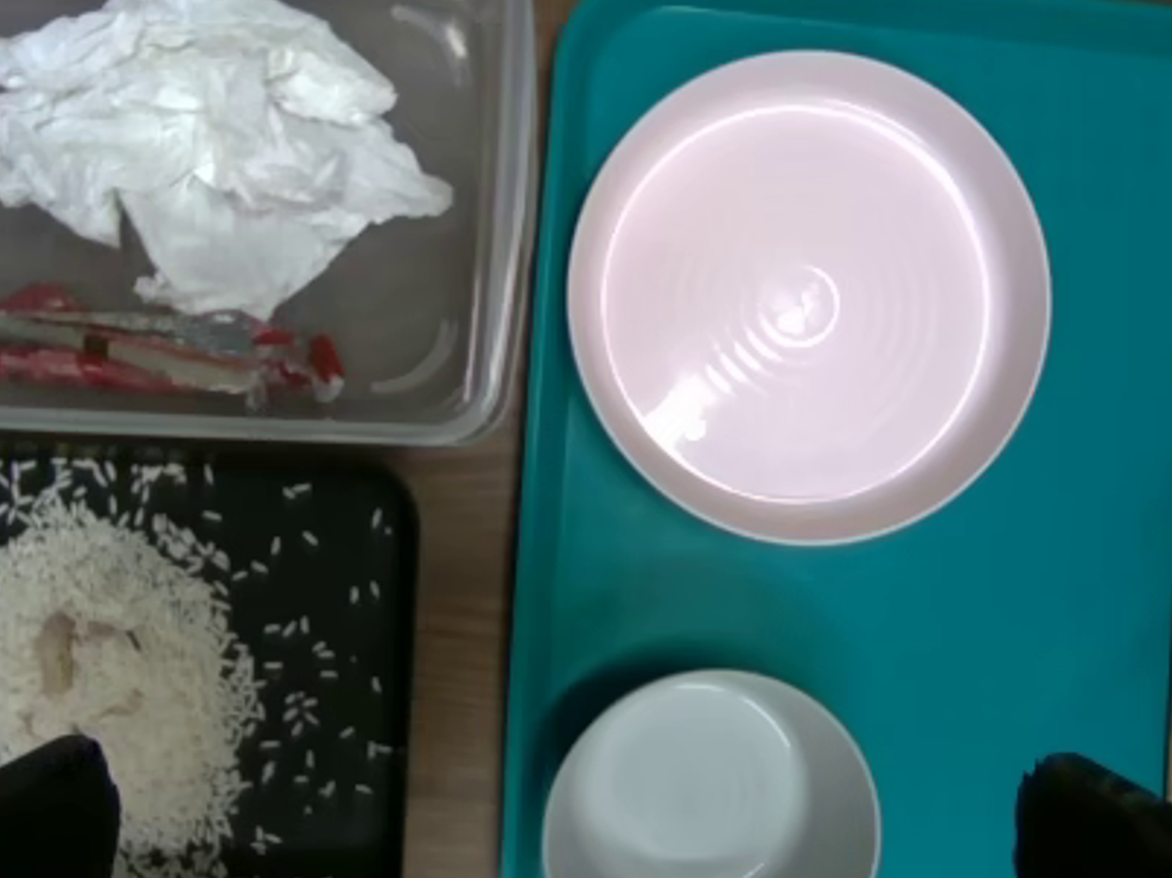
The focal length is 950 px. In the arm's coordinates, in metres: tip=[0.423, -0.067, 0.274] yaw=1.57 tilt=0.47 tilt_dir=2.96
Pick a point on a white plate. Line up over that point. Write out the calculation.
White plate: pixel (811, 252)
Spot straight below the gripper: (501, 545)
Error right in the picture ≈ 0.122 m
Error up in the picture ≈ 0.118 m
Picture right, in the arm's axes = (cos(yaw), sin(yaw)) = (cos(1.57), sin(1.57)) = (0.001, 1.000)
Picture up, in the arm's axes = (-sin(yaw), cos(yaw)) = (-1.000, 0.001)
Move = error right · picture right + error up · picture up = 0.122 · (0.001, 1.000) + 0.118 · (-1.000, 0.001) = (-0.118, 0.122) m
Goal = tip + move = (0.423, -0.067) + (-0.118, 0.122) = (0.305, 0.055) m
Distance to move = √((-0.118)² + 0.122²) = 0.170 m
Lined up already (within 0.02 m)? 0.170 ≥ 0.02, so no
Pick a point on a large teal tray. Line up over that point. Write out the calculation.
Large teal tray: pixel (972, 631)
Spot straight below the gripper: (501, 545)
Error right in the picture ≈ 0.193 m
Error up in the picture ≈ -0.034 m
Picture right, in the arm's axes = (cos(yaw), sin(yaw)) = (cos(1.57), sin(1.57)) = (0.001, 1.000)
Picture up, in the arm's axes = (-sin(yaw), cos(yaw)) = (-1.000, 0.001)
Move = error right · picture right + error up · picture up = 0.193 · (0.001, 1.000) + (-0.034) · (-1.000, 0.001) = (0.034, 0.193) m
Goal = tip + move = (0.423, -0.067) + (0.034, 0.193) = (0.457, 0.126) m
Distance to move = √(0.034² + 0.193²) = 0.196 m
Lined up already (within 0.02 m)? 0.196 ≥ 0.02, so no
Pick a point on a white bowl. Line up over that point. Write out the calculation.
White bowl: pixel (715, 800)
Spot straight below the gripper: (501, 545)
Error right in the picture ≈ 0.086 m
Error up in the picture ≈ -0.100 m
Picture right, in the arm's axes = (cos(yaw), sin(yaw)) = (cos(1.57), sin(1.57)) = (0.001, 1.000)
Picture up, in the arm's axes = (-sin(yaw), cos(yaw)) = (-1.000, 0.001)
Move = error right · picture right + error up · picture up = 0.086 · (0.001, 1.000) + (-0.100) · (-1.000, 0.001) = (0.100, 0.086) m
Goal = tip + move = (0.423, -0.067) + (0.100, 0.086) = (0.523, 0.019) m
Distance to move = √(0.100² + 0.086²) = 0.132 m
Lined up already (within 0.02 m)? 0.132 ≥ 0.02, so no
